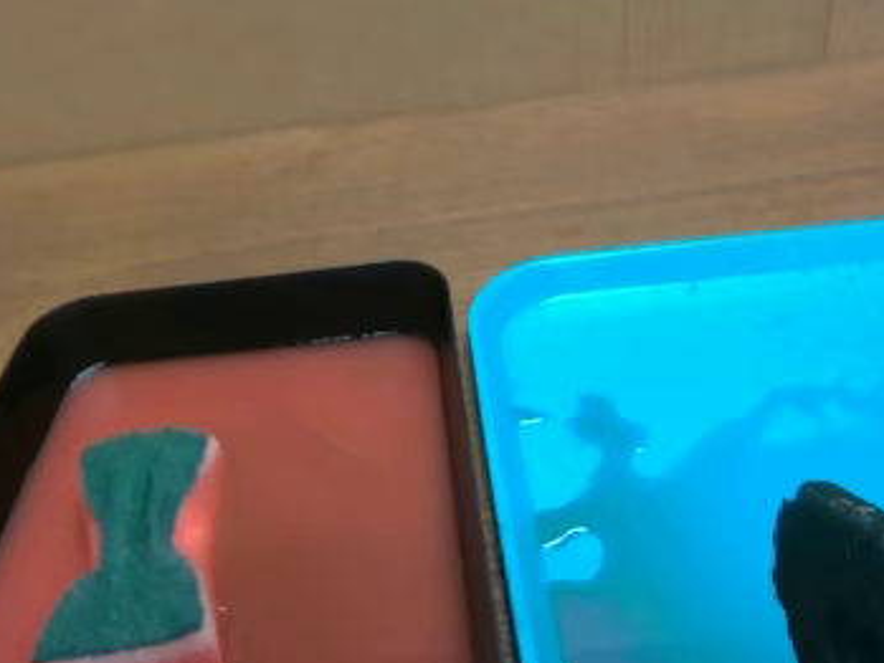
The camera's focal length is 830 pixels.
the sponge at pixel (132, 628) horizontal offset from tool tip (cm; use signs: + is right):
-7.3
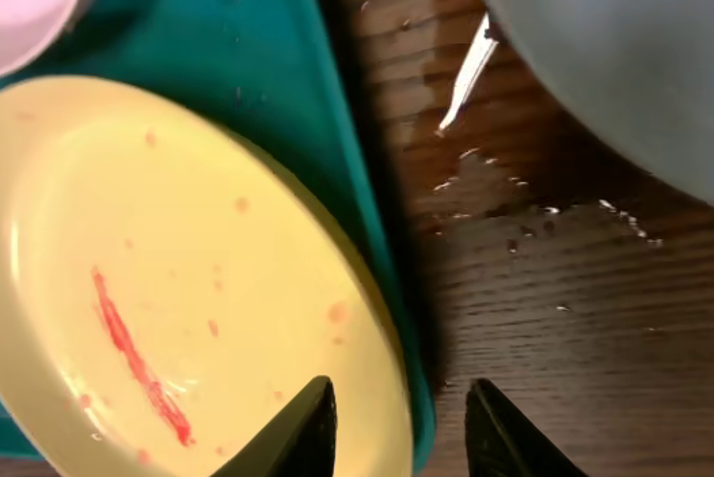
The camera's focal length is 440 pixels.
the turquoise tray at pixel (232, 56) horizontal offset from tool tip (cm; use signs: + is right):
-4.7
